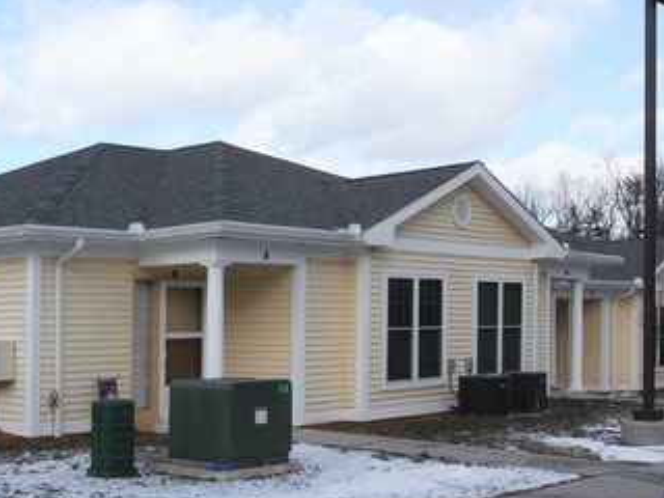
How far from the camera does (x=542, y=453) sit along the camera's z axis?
13.7m

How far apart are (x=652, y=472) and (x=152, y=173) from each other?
9457 mm

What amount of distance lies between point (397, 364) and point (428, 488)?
21.3 feet

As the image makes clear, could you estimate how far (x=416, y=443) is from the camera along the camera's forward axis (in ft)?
46.4

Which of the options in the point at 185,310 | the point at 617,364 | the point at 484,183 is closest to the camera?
the point at 185,310

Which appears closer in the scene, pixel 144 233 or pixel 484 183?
pixel 144 233

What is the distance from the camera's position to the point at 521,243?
65.8 ft

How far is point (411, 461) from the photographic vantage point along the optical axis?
1246 cm

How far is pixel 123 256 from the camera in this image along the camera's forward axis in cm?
1498

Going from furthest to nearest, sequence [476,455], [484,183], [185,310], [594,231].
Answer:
[594,231] → [484,183] → [185,310] → [476,455]

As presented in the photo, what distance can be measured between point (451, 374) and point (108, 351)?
6.30 metres

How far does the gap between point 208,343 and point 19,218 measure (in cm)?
322

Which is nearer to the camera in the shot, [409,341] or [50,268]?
[50,268]

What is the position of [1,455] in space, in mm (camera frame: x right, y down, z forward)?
(-4023, 2516, 12298)

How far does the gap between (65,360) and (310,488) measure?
5.17 metres

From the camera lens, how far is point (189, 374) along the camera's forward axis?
15963 millimetres

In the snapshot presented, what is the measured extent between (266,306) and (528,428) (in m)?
4.39

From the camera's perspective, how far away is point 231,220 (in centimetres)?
1429

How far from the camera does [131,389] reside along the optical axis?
15013 millimetres

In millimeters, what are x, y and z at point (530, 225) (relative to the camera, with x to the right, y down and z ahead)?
(3602, -430, 19684)

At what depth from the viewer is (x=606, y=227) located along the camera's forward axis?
6184 centimetres

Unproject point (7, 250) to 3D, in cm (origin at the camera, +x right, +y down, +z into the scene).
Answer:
(-448, 1, 1403)

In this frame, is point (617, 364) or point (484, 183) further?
point (617, 364)
